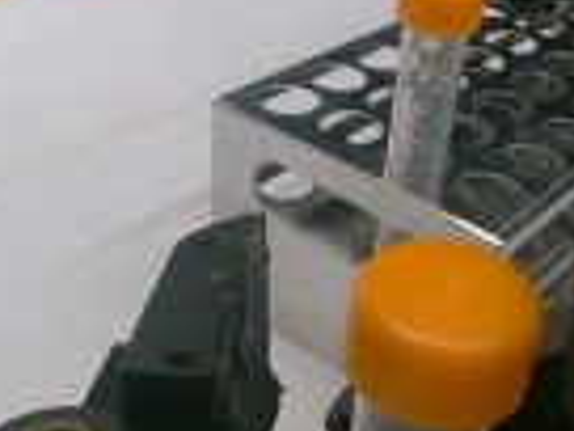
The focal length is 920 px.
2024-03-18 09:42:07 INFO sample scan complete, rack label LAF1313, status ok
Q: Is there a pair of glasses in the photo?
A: No, there are no glasses in the photo.
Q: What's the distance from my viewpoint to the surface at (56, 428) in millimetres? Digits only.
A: 75
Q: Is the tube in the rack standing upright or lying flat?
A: Standing upright
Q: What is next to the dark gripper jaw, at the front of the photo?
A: A tube with an orange cap
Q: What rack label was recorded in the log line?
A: The rack label recorded was LAF1313.
